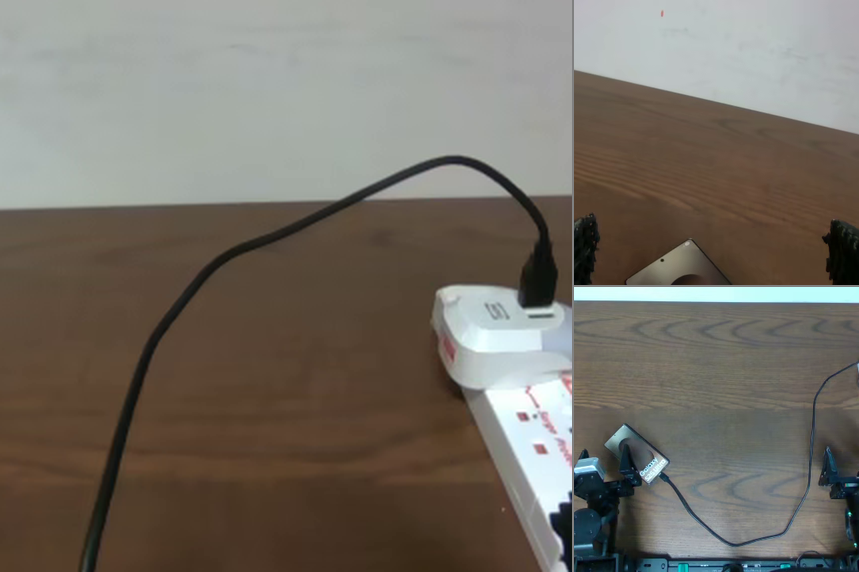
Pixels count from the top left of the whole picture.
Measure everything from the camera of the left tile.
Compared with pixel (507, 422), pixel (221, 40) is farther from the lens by 22.9 centimeters.
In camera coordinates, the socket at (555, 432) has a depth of 31.3 centimeters.
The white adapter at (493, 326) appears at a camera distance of 33.2 centimeters.
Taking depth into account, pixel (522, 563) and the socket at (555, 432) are 6.4 centimeters apart.
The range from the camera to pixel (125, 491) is 31.2 centimeters.
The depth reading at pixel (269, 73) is 56.5 centimeters.
